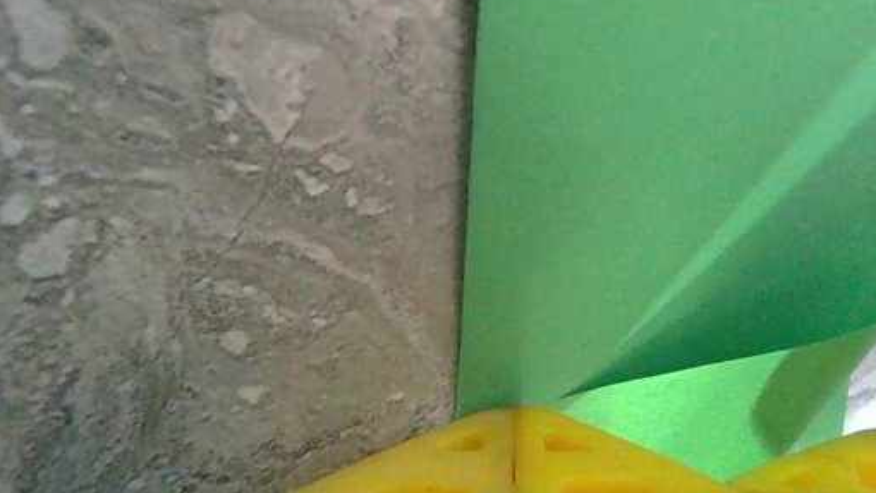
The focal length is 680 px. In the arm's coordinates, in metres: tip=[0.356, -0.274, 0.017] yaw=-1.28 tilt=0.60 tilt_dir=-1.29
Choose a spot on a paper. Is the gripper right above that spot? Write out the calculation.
Paper: pixel (698, 57)
Spot straight below the gripper: (503, 440)
Gap right in the picture: about 0.027 m
Gap up in the picture: about 0.050 m
Picture right, in the arm's axes = (cos(yaw), sin(yaw)) = (cos(-1.28), sin(-1.28)) = (0.287, -0.958)
Picture up, in the arm's axes = (-sin(yaw), cos(yaw)) = (0.958, 0.287)
Move = gap right * picture right + gap up * picture up = 0.027 * (0.287, -0.958) + 0.050 * (0.958, 0.287) = (0.056, -0.012) m
Target = tip + move = (0.356, -0.274) + (0.056, -0.012) = (0.412, -0.286) m
Length of the move = sqrt(0.056^2 + (-0.012)^2) = 0.057 m
Lined up (within 0.02 m)? 0.057 >= 0.02, so no
